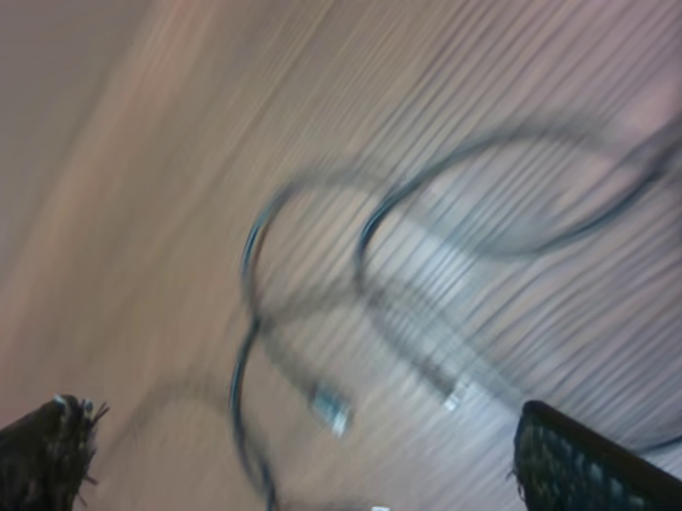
Q1. how far is the surface at 647,395 from the surface at 320,223 in real life
A1. 21.5 cm

Q2. Range to the surface at 644,185?
A2. 25.2 cm

Q3. 50 cm: is the surface at 452,83 farther than that from the camera?
A3. No

Q4. Quick one: depth of the surface at 320,223?
A4. 32.9 cm

Q5. nearer the camera? the surface at 532,477 or the surface at 647,395
A5. The surface at 532,477

